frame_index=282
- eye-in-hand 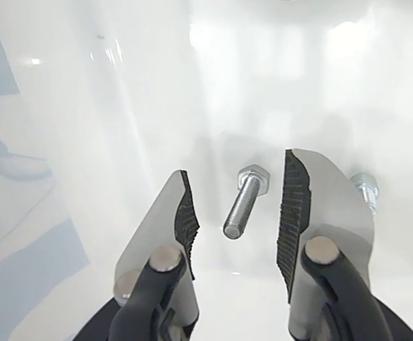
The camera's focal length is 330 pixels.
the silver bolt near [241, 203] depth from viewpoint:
13 cm.
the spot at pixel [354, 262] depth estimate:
8 cm.
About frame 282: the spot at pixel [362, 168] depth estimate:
13 cm.
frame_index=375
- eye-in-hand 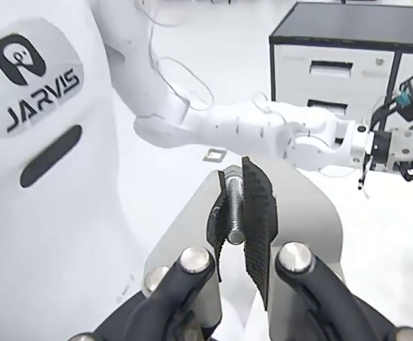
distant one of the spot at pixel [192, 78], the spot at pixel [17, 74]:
The spot at pixel [192, 78].
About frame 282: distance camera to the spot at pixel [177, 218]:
11 cm.
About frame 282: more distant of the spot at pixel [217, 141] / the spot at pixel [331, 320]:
The spot at pixel [217, 141].
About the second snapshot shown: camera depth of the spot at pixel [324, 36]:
94 cm.
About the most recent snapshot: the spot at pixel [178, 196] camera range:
177 cm.
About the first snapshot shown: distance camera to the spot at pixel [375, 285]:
15 cm.
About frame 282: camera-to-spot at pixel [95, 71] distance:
15 cm.
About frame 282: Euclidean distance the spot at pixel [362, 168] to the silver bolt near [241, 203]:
5 cm.
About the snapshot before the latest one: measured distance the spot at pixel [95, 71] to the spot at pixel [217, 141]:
6 cm.
